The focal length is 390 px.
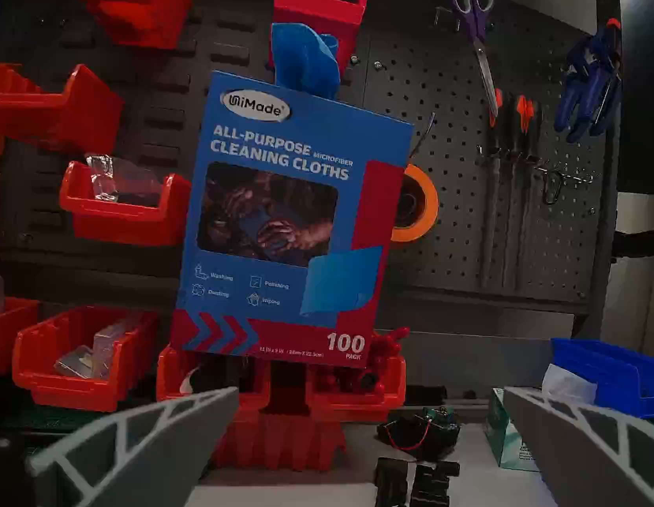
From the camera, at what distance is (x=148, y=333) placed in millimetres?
452

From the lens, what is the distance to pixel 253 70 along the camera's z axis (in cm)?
54.2

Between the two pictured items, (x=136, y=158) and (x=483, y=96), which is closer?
(x=136, y=158)

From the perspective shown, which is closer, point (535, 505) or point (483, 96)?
point (535, 505)

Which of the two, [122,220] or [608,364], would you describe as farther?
[608,364]

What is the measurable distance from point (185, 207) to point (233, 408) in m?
0.356

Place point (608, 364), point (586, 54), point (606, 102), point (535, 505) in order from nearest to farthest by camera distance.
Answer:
point (535, 505) < point (608, 364) < point (606, 102) < point (586, 54)

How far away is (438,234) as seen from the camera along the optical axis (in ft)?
1.909

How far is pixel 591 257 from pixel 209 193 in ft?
2.129

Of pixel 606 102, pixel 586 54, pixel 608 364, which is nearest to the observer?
pixel 608 364

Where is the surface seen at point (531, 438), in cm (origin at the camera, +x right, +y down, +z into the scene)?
(4.9, 4.5, 8.3)

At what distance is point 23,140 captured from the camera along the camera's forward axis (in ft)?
1.331

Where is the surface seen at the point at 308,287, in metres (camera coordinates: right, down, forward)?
(-0.018, 0.030, 0.346)

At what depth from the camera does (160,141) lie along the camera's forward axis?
52.4cm

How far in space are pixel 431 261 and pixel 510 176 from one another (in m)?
0.189

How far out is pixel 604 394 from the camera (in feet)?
1.500

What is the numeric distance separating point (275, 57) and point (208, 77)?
21.3 cm

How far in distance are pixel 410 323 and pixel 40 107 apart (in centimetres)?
53.5

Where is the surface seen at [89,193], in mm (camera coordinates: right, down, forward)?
(-240, -62, 388)

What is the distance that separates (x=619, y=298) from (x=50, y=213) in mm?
1092

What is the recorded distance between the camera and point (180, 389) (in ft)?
1.182

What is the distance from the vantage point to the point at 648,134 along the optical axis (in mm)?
400

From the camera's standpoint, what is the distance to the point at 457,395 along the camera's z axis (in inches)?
28.03
